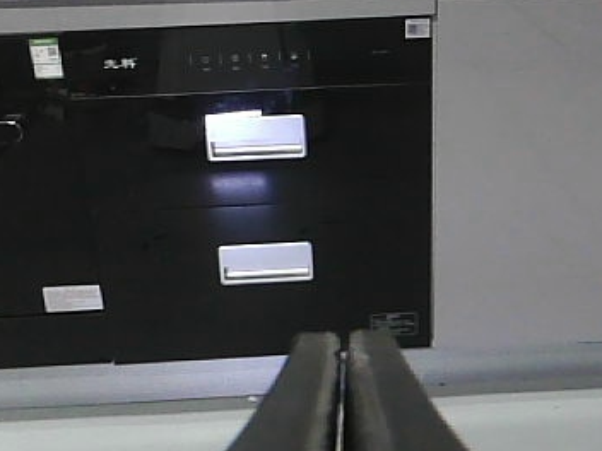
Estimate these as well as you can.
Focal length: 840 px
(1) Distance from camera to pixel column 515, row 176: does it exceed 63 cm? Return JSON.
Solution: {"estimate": true}
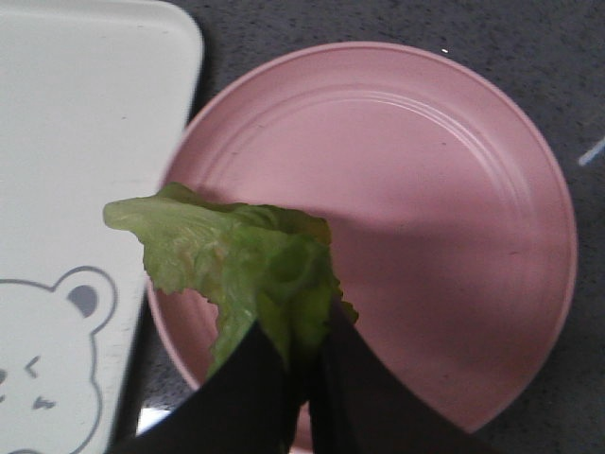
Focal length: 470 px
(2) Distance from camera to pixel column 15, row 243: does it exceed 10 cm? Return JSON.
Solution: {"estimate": true}
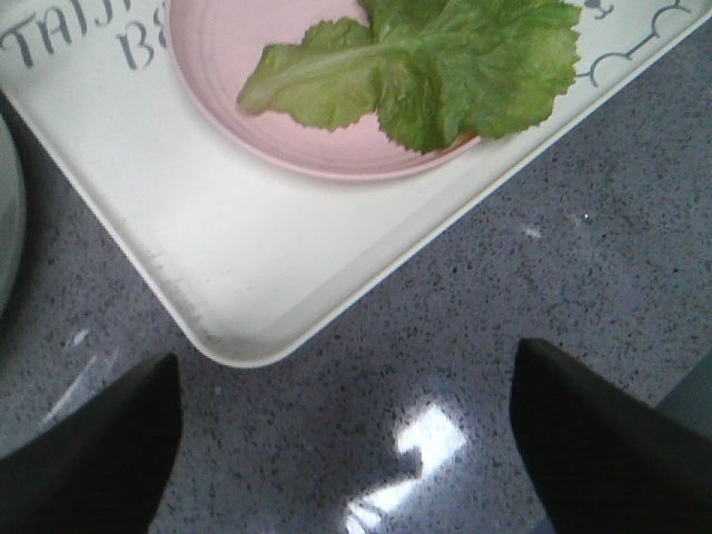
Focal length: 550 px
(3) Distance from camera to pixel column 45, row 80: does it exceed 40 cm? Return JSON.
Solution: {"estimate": false}
